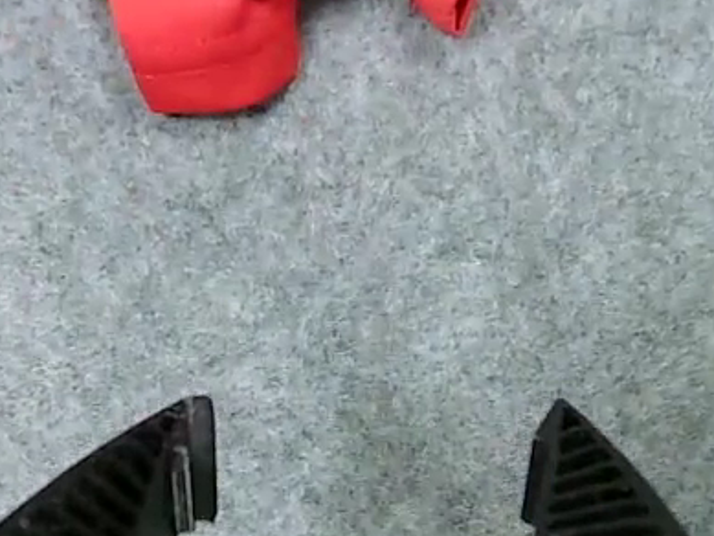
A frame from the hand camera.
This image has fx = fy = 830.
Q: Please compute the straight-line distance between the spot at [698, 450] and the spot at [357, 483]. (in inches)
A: 3.1
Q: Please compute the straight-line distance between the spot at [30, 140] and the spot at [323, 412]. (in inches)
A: 3.6
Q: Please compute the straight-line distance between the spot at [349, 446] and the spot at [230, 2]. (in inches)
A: 4.0
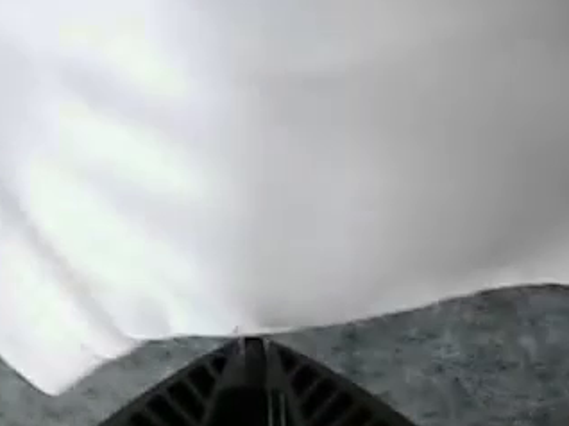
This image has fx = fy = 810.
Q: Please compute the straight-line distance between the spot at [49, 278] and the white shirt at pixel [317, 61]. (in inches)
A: 2.4
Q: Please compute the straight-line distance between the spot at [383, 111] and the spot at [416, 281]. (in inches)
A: 1.4
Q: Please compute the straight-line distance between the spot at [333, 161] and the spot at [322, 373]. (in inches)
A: 1.3
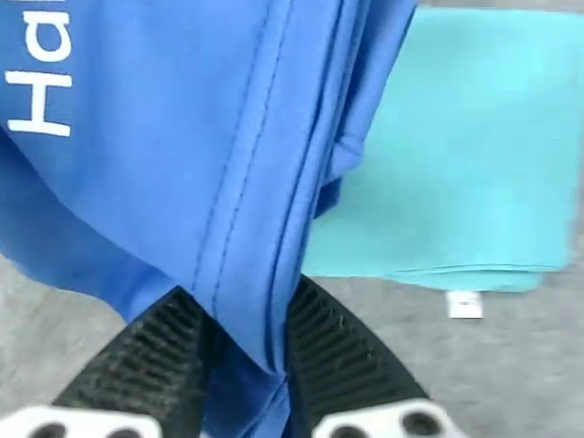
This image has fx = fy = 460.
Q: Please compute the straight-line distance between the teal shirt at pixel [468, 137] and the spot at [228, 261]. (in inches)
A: 7.2
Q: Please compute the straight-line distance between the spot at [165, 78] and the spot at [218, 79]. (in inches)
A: 0.5
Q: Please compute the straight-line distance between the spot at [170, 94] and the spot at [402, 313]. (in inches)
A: 8.2
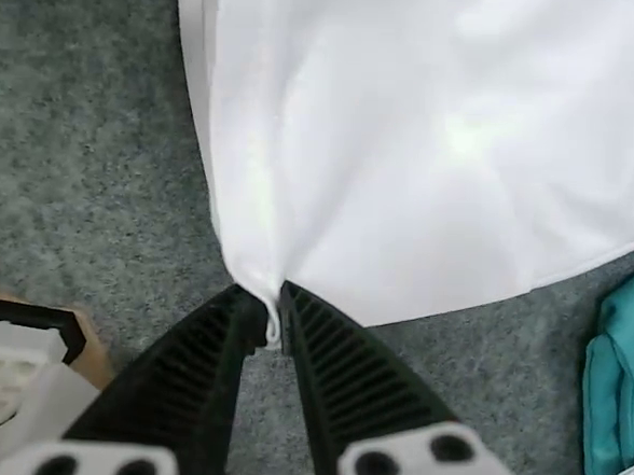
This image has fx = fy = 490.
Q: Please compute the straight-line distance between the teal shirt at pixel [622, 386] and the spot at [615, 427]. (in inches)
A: 1.1
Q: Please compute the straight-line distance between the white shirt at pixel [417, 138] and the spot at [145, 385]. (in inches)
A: 4.7
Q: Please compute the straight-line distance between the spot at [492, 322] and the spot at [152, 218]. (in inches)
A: 5.5
